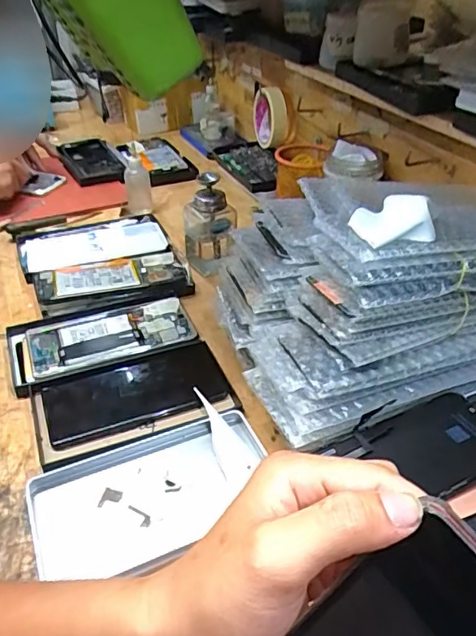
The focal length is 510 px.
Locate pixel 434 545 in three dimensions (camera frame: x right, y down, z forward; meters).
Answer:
(0.077, 0.089, 0.199)

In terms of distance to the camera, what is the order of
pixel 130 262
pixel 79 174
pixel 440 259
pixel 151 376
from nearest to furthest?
pixel 440 259
pixel 151 376
pixel 130 262
pixel 79 174

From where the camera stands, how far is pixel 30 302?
590 mm

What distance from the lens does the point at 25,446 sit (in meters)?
0.426

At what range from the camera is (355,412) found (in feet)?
1.230

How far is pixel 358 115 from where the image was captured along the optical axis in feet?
2.125

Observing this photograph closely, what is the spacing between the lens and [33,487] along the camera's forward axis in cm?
38.7

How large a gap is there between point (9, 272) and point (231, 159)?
41.1cm

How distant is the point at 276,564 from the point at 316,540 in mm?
17

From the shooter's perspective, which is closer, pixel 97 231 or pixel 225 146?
pixel 97 231

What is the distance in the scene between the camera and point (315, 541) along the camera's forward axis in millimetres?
186

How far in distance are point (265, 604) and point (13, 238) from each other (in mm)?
628

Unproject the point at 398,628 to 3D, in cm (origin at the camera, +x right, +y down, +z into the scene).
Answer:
(6.4, 12.4, 20.4)

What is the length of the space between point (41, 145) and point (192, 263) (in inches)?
15.74

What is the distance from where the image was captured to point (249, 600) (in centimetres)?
18.5

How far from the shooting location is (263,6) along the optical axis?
0.697 meters

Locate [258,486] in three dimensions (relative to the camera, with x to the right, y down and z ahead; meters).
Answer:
(0.009, 0.075, 0.226)

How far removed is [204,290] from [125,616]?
1.422 feet

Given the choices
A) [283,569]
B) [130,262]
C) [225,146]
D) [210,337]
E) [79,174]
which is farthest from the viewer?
[225,146]

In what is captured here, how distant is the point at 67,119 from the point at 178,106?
0.825 ft

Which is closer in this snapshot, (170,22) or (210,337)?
(170,22)

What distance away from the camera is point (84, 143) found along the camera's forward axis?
93.9 cm

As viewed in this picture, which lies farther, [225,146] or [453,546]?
[225,146]
